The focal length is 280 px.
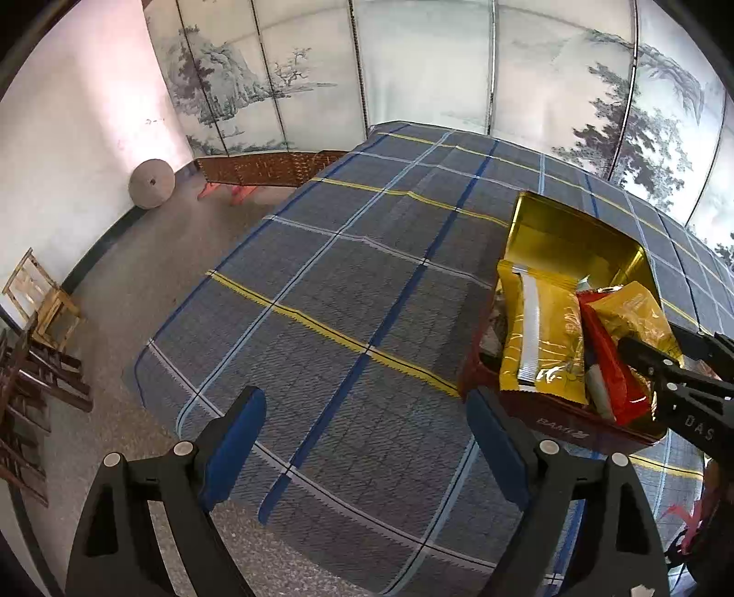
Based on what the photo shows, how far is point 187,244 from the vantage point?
1.475 metres

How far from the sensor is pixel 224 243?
140.8 cm

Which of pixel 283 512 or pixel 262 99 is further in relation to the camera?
pixel 262 99

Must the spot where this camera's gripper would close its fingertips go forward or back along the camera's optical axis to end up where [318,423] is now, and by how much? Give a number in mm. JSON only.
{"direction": "forward", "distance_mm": 57}

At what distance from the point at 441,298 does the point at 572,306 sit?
11.4 centimetres

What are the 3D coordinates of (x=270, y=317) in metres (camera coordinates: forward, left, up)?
(0.247, 0.086, -0.005)

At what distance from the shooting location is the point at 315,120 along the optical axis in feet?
3.516

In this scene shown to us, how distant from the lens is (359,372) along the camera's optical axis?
0.209m

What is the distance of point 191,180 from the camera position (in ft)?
6.996

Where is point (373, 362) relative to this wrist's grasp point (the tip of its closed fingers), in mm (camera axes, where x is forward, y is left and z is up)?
(83, -6, -3)

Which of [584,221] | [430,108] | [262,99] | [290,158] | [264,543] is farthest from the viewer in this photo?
[290,158]

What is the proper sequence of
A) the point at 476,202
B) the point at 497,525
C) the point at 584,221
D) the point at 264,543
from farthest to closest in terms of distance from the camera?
the point at 264,543
the point at 476,202
the point at 584,221
the point at 497,525

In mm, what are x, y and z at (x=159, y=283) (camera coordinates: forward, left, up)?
(1300, 1182, 166)

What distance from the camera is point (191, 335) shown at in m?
0.243

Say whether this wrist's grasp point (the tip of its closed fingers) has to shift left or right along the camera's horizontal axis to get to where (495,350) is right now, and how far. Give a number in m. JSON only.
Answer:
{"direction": "right", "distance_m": 0.084}

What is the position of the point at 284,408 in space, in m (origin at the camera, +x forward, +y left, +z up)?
(0.195, 0.060, -0.072)

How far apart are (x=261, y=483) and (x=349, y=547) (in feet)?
0.246

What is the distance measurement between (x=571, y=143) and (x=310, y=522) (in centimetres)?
117.4

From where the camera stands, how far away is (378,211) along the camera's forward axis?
329mm

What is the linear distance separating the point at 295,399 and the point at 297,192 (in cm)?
30.4

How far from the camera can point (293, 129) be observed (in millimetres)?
1159

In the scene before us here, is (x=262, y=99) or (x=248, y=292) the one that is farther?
(x=262, y=99)

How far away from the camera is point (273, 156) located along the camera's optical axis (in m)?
1.352

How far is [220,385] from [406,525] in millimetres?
178

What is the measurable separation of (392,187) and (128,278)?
192.6 cm

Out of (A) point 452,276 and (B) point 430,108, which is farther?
(B) point 430,108

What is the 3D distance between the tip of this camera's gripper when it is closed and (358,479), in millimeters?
80
